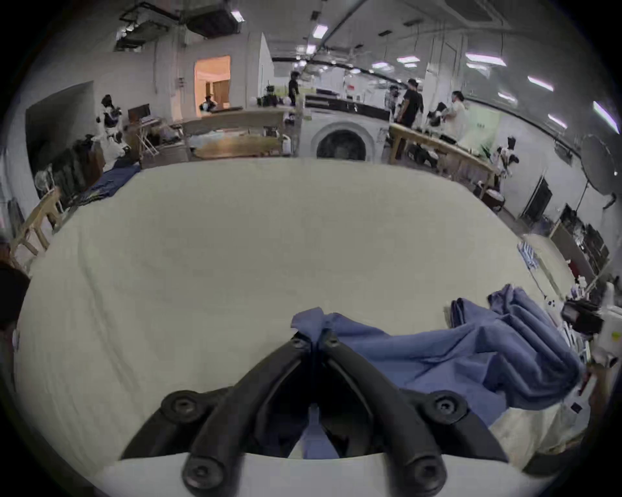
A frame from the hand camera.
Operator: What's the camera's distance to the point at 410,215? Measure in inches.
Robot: 17.6 in
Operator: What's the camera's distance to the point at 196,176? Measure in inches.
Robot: 19.9 in
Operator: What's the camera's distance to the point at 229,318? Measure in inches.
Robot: 8.1 in
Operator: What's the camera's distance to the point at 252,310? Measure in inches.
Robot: 8.6 in
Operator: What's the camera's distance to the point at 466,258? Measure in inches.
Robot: 13.6 in
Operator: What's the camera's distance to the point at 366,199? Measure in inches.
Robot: 18.7 in
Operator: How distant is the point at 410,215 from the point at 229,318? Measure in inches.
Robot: 18.7 in
